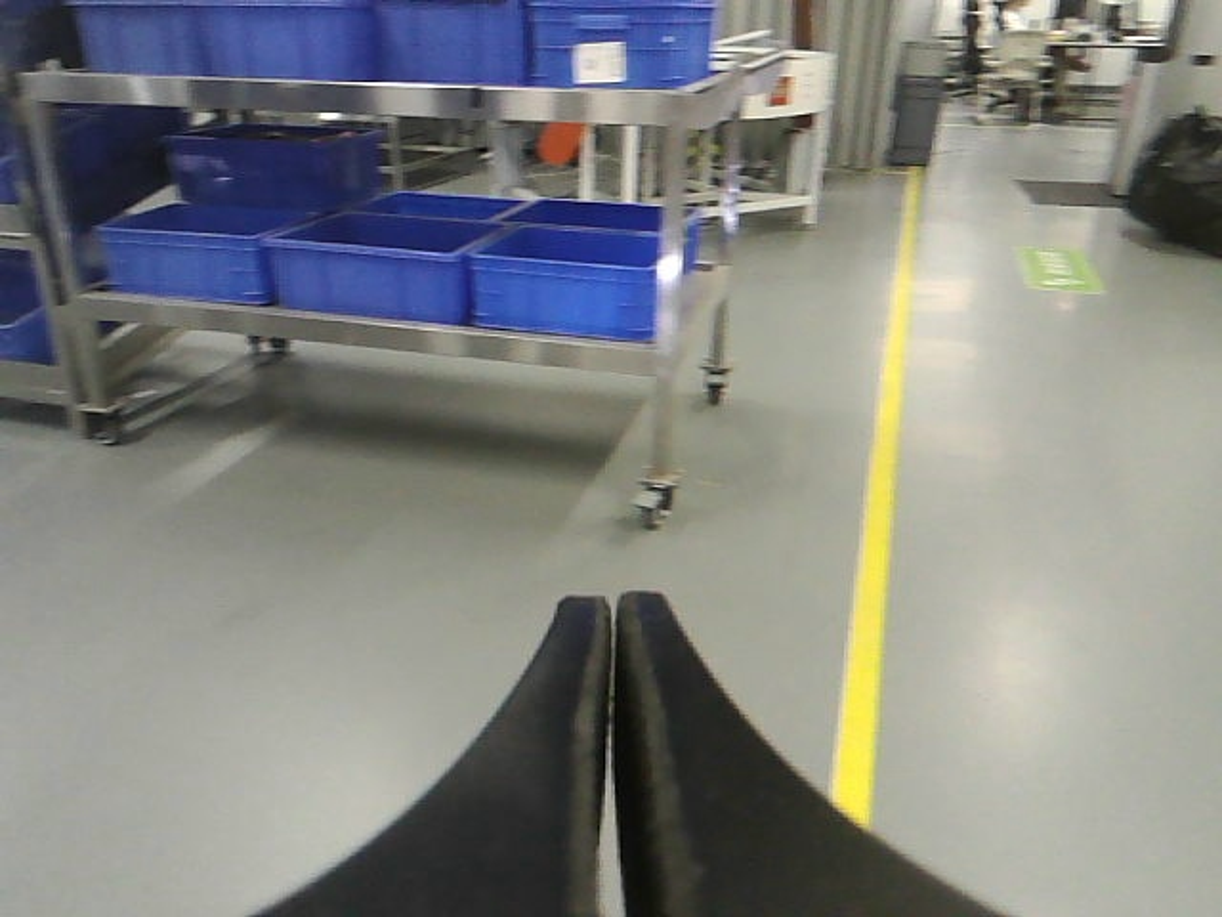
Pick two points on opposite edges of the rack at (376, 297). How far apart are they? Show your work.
Actual size ≈ 165.2 cm
Edge pixels: (57, 305), (727, 290)
Size in the image = √((727 - 57)² + (305 - 290)²) = 670 px
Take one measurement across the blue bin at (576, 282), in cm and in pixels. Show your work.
Actual size ≈ 40.1 cm
Edge pixels: (475, 276), (656, 288)
Size in the image = √((656 - 475)² + (288 - 276)²) = 181 px
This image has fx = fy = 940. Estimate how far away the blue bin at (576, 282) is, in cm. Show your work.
Depth = focal length × actual size / size in the image = 940 × 40.1 / 181 = 208.3 cm
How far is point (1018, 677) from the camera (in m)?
1.60
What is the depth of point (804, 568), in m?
1.90
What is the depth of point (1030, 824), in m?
1.31
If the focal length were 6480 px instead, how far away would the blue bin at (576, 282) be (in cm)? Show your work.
Depth = focal length × actual size / size in the image = 6480 × 40.1 / 181 = 1435.6 cm
